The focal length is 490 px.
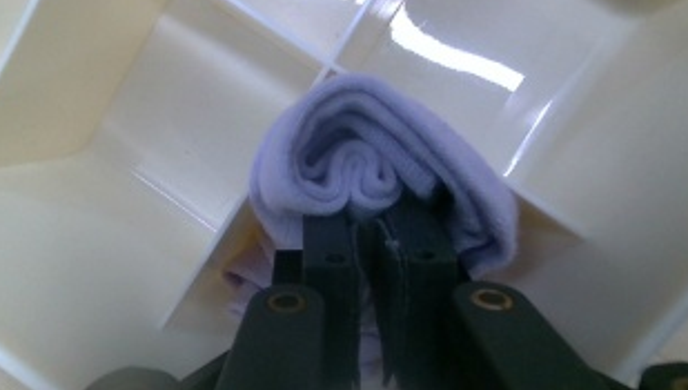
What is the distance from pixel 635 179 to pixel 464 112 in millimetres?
55

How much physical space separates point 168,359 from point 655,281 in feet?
0.26

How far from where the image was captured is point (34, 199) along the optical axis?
0.11m

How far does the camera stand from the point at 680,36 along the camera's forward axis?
0.10 meters

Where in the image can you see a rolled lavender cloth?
(368, 152)

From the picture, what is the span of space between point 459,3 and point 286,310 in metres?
0.10

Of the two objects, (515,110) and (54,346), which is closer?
(54,346)

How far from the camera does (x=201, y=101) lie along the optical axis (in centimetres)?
13.9

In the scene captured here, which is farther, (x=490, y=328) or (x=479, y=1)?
(x=479, y=1)

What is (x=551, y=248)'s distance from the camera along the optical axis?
0.276ft

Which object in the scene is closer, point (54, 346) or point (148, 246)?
point (54, 346)

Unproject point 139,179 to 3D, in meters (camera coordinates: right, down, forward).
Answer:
(-0.062, -0.005, 0.143)

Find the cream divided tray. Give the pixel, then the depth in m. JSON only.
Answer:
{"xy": [70, 52], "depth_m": 0.110}

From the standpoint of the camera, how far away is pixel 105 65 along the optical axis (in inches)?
4.98

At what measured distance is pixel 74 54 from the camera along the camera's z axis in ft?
0.37

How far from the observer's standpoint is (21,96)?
10.3cm

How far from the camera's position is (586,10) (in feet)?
0.42

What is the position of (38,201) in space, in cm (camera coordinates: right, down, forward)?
(-7.2, 0.2, 10.9)

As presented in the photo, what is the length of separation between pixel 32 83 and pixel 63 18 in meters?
0.02
